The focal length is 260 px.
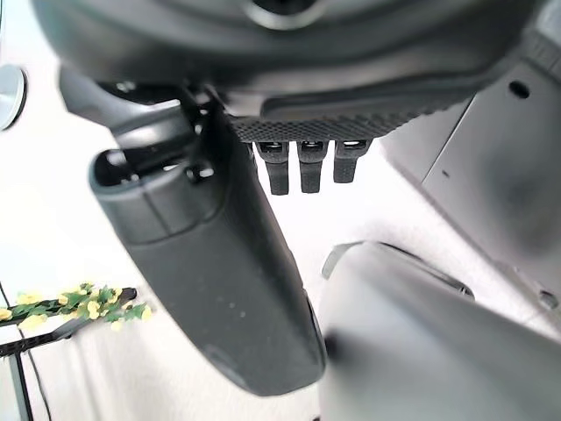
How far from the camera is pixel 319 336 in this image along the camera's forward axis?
10.0 centimetres

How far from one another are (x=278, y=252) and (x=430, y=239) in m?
0.479

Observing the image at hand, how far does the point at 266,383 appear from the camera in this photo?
0.095 m

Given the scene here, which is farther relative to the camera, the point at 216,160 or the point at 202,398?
the point at 202,398

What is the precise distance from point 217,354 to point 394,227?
471mm

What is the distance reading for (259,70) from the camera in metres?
0.050

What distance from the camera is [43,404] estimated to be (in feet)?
2.501

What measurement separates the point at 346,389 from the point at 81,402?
0.944 meters

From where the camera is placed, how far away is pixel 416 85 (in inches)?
1.97

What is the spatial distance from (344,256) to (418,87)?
0.156m

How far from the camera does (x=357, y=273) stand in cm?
15.6

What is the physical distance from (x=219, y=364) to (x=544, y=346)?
10.8 centimetres

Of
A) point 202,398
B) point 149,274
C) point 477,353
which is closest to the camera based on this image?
point 149,274

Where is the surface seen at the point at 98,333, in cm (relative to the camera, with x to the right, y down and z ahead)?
(-49.0, 31.9, 71.2)

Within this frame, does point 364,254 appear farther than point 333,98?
Yes

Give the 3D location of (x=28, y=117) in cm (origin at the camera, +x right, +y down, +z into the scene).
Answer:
(-84.4, -33.0, 88.2)

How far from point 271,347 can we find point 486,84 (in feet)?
0.289

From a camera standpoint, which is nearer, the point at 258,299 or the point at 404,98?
the point at 404,98

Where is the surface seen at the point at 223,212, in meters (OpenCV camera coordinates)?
(-0.014, -0.001, 0.063)

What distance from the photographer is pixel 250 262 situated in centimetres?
7.1

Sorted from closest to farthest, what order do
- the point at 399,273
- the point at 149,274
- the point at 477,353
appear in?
the point at 149,274 < the point at 477,353 < the point at 399,273

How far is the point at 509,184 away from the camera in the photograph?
258 millimetres

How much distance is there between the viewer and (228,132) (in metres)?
0.064
